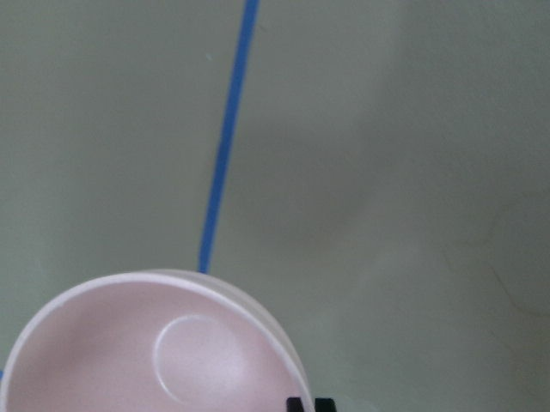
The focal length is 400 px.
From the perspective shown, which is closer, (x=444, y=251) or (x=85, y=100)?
(x=444, y=251)

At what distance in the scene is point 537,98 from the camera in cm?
22.4

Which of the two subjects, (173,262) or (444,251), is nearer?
(444,251)

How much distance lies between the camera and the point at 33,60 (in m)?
0.351

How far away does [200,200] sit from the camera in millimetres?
304

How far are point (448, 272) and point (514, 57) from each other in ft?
0.436

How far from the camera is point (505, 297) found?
0.794ft

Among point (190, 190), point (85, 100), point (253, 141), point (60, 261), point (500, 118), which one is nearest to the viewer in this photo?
point (500, 118)

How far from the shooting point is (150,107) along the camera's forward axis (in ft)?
1.016

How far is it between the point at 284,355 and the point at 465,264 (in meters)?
0.144

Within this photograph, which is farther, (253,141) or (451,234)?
(253,141)

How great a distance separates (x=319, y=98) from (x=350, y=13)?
5.6 cm

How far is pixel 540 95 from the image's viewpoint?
22.3 centimetres

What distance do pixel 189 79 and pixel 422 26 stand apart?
16.3cm

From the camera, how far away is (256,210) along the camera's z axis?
28.7cm

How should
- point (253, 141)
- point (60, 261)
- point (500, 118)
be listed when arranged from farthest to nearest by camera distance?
point (60, 261) > point (253, 141) > point (500, 118)

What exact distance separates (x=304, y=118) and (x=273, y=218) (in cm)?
7.3

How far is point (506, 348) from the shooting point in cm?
24.5

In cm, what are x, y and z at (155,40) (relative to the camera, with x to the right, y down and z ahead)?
(-9.1, -12.5, 30.2)

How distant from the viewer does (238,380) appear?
7.82 inches

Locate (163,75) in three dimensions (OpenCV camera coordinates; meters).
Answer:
(-0.085, -0.098, 0.302)

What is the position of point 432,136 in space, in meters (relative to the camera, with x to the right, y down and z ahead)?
(0.098, -0.043, 0.246)

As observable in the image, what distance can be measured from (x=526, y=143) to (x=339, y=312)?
0.157 metres
